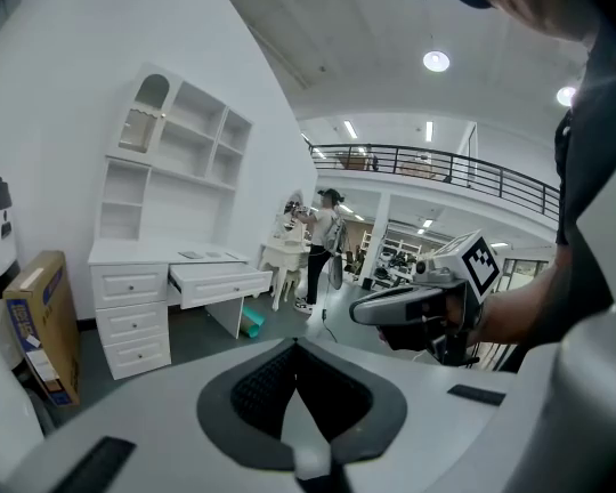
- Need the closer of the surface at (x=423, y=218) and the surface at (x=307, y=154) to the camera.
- The surface at (x=307, y=154).
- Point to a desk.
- (x=140, y=261)
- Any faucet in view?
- No.
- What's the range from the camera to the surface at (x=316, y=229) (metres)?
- 2.14 m.
